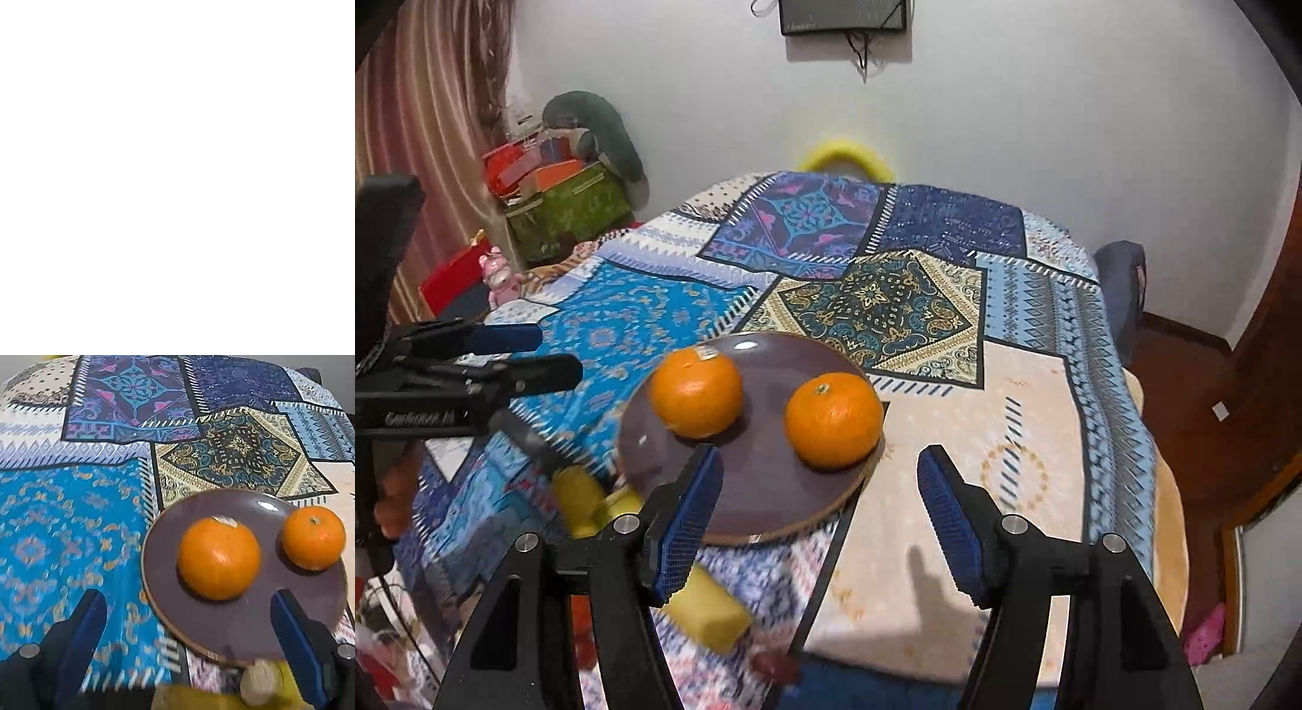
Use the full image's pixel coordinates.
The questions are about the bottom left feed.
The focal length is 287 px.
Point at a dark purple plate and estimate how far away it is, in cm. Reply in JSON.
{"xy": [235, 624], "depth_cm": 22.4}
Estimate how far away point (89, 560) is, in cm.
24.4
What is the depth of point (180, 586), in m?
0.239
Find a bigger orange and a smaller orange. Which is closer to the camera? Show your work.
Bigger orange: at (218, 558), depth ≈ 21.3 cm
Smaller orange: at (313, 537), depth ≈ 24.3 cm
Comparison: 21.3 < 24.3
Closer to the camera: bigger orange
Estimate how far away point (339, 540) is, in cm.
24.4
